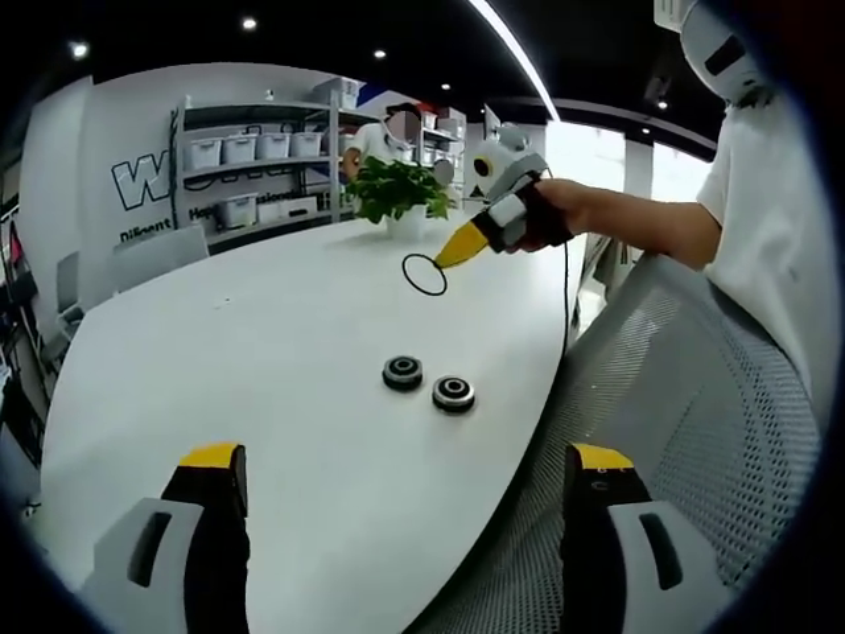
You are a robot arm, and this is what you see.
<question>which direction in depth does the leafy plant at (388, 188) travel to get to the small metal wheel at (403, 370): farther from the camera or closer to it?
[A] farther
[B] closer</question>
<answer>B</answer>
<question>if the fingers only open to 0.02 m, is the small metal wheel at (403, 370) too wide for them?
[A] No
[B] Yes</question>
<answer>B</answer>
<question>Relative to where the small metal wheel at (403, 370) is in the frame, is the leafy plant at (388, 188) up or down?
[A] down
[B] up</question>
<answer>B</answer>
